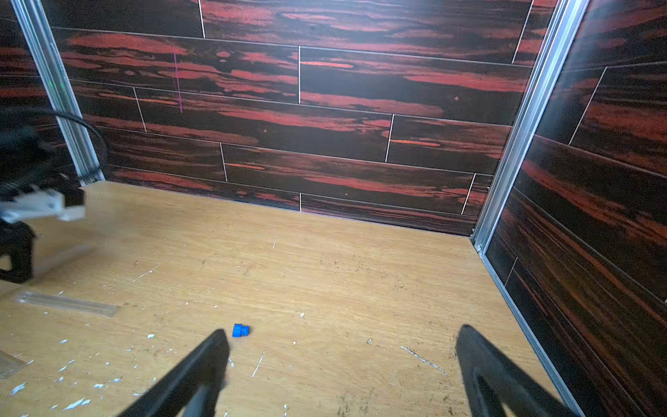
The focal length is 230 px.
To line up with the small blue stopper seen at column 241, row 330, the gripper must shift left.
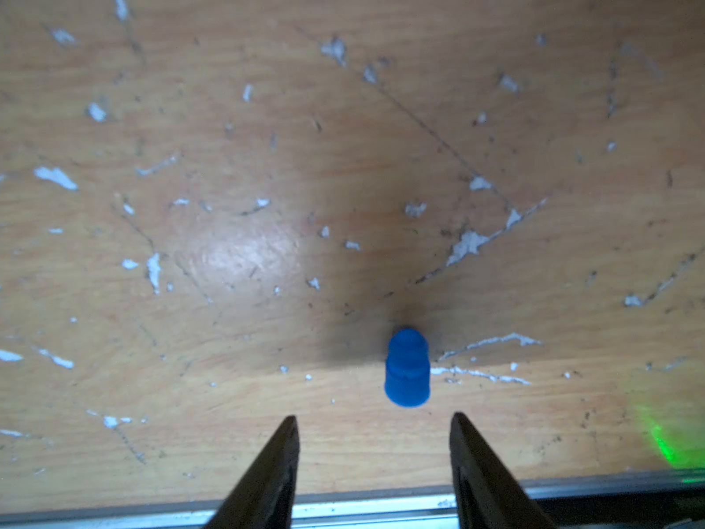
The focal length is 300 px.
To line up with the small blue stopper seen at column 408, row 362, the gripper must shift right.
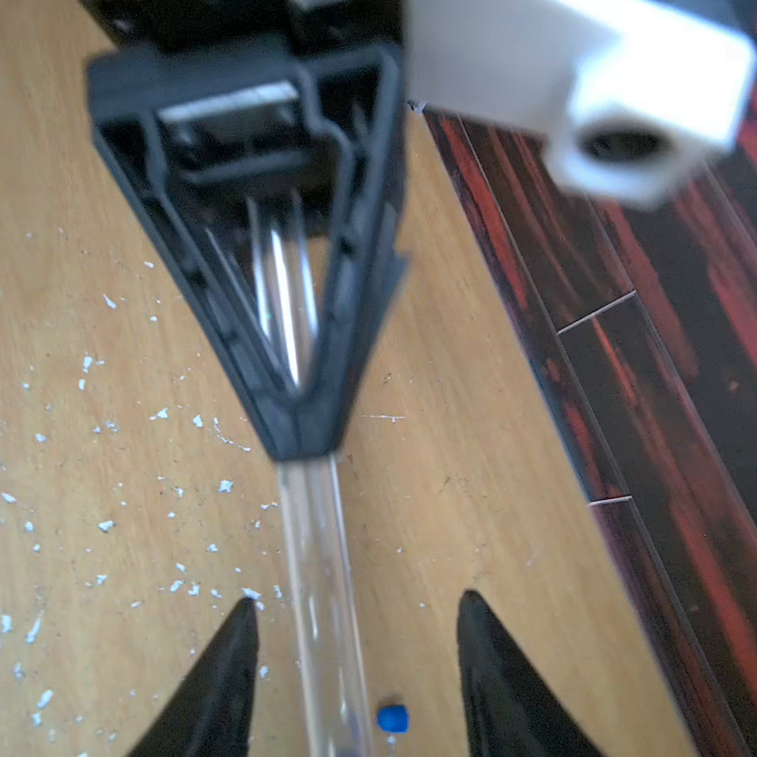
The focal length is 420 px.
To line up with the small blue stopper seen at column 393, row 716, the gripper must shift right.
